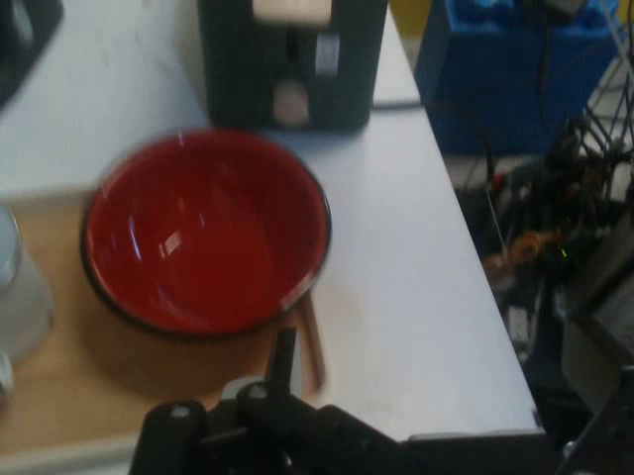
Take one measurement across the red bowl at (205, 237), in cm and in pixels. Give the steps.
Actual size ≈ 15.1 cm
Edge pixels: (83, 233), (329, 233)
Size in pixels = 329 - 83 = 246 px
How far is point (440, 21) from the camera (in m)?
1.055
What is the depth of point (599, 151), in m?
0.812
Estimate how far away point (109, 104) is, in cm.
51.4
